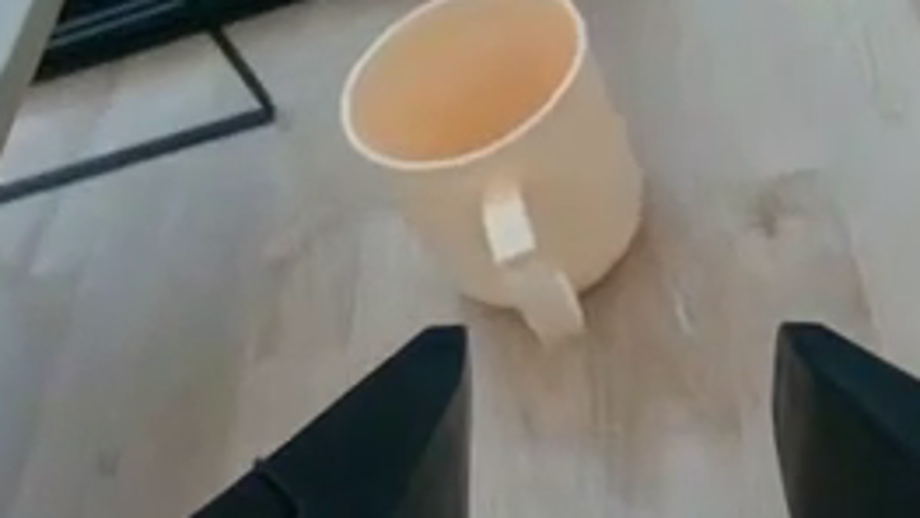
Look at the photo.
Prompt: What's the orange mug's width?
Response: The real-world width of the orange mug is close to 77 millimetres.

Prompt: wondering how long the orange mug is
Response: A ruler laid along the orange mug would read about 114 millimetres.

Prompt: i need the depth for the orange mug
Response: The depth at the orange mug is 420 millimetres.

